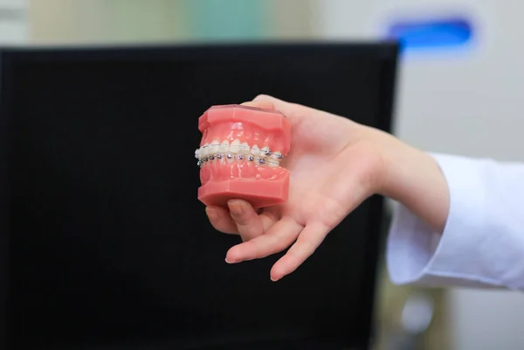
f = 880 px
(1) In the real world, how wide is the cuff of sleeve?
Solution: About 4.6 inches, judging by the image.
(2) What's the distance between the cuff of sleeve at [454, 241] and the teeth model at [243, 156]?
Solution: Best guess: 9.9 inches.
(3) Order the teeth model at [243, 156] and the cuff of sleeve by distance to the camera: which is closest?
Solution: The nearer one is the teeth model.
